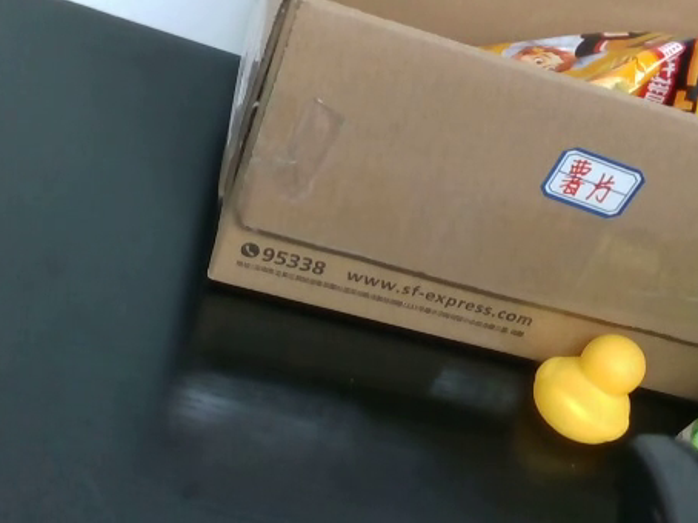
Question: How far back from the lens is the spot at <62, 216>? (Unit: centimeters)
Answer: about 44.9 centimeters

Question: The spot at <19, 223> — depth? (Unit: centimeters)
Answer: about 43.4 centimeters

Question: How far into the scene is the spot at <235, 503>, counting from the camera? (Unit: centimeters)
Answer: about 36.8 centimeters

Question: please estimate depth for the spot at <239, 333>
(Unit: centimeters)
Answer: about 43.8 centimeters

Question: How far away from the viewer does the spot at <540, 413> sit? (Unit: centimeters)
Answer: about 47.7 centimeters

